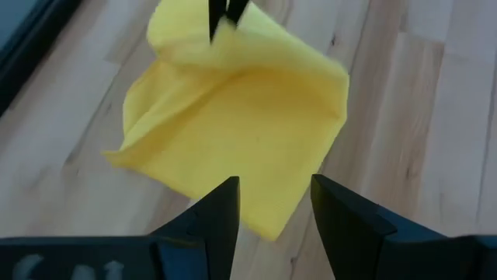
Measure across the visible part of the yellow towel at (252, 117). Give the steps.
True size ≈ 19.5 cm
Endpoints: (149, 68), (325, 153)
Size in pixels = sqrt((325 - 149)^2 + (153 - 68)^2) = 195 px
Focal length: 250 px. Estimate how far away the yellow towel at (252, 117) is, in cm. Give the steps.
Depth = focal length * true size / size in pixels = 250 * 19.5 / 195 = 25.0 cm
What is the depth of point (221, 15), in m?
0.14
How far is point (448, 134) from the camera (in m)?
0.21
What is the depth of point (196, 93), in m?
0.24
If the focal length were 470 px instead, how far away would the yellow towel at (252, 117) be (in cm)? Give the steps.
Depth = focal length * true size / size in pixels = 470 * 19.5 / 195 = 47.0 cm
